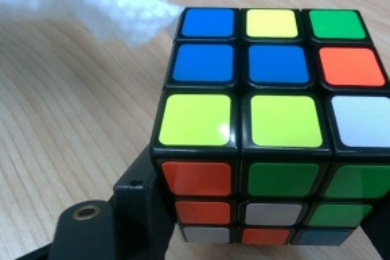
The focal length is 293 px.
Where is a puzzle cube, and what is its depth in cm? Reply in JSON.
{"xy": [273, 117], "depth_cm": 5.7}
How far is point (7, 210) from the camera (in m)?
0.127
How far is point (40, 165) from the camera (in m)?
0.142
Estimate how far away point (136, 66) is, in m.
0.191
